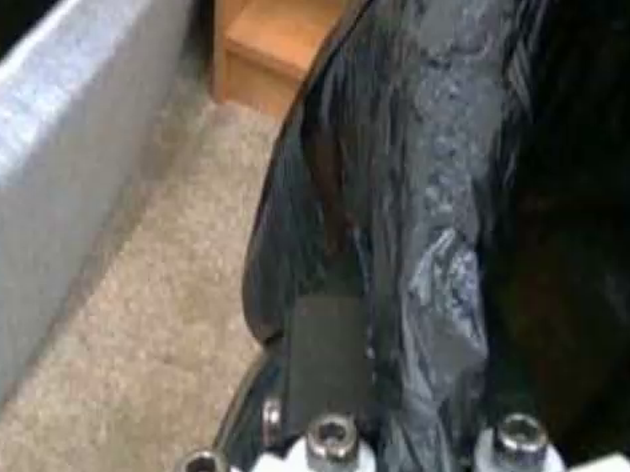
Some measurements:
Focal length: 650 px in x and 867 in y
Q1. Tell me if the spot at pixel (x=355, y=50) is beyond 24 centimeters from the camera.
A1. nope

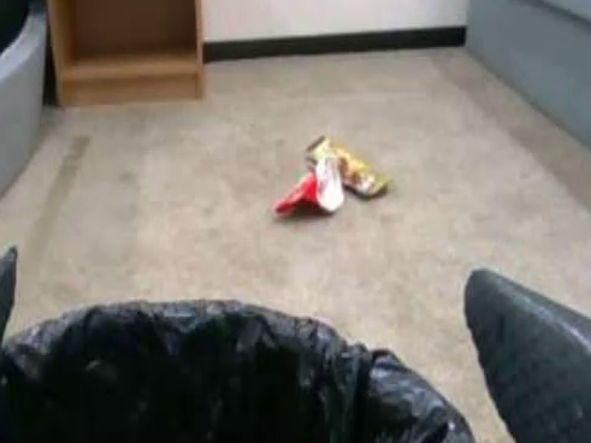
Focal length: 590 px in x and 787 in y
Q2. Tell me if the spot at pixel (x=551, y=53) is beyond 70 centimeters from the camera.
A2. yep

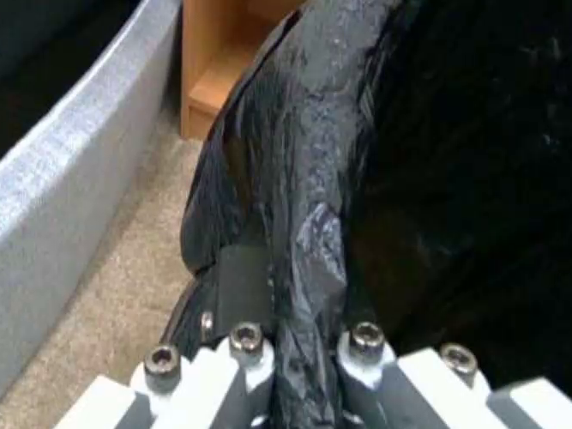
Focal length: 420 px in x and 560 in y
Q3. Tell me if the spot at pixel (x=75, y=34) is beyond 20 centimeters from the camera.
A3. yep

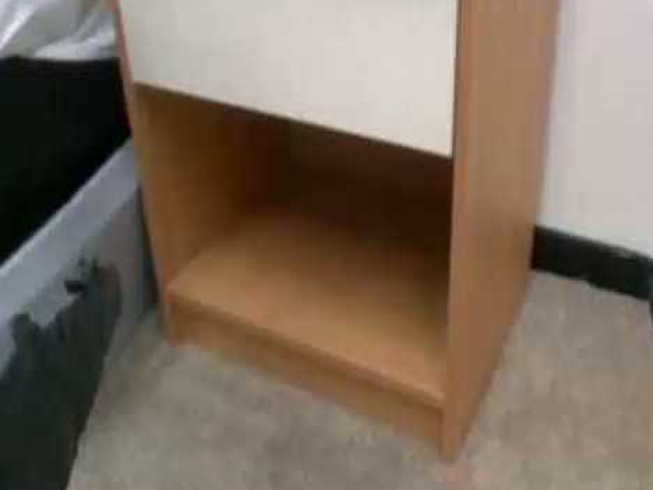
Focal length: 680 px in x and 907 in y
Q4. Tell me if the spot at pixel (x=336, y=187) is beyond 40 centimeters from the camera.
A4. yep

